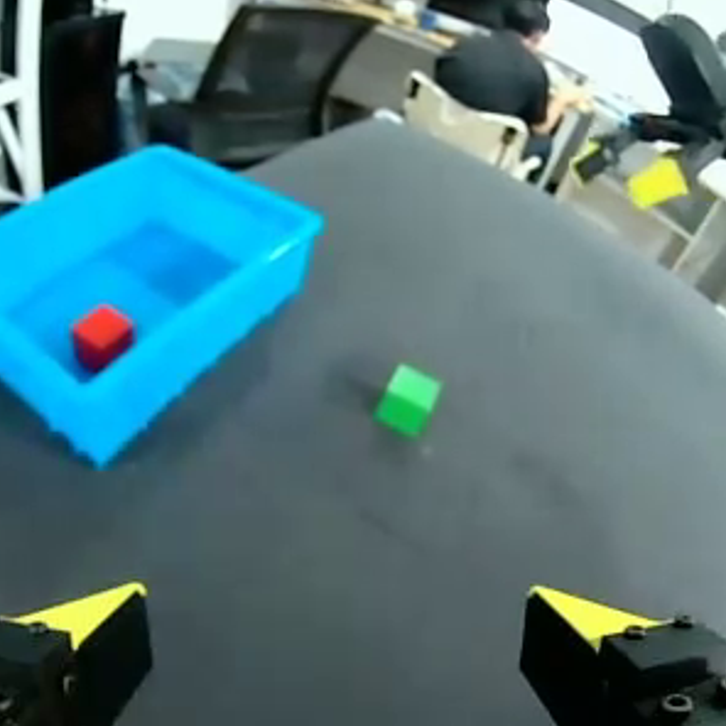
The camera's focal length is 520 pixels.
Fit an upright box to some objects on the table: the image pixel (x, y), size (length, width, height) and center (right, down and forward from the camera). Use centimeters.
- green cube: [405, 405], [3.2, 2.9, 2.9], [2.9, 2.8, 34.4] cm

